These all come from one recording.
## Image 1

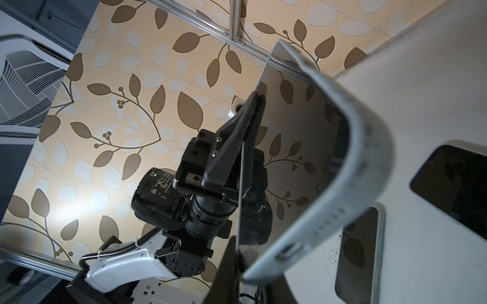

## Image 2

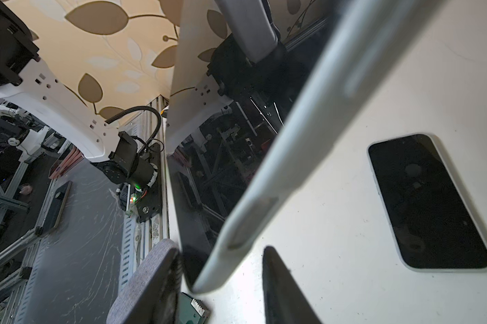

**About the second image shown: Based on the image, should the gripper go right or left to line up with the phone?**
right

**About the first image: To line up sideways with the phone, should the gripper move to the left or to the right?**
right

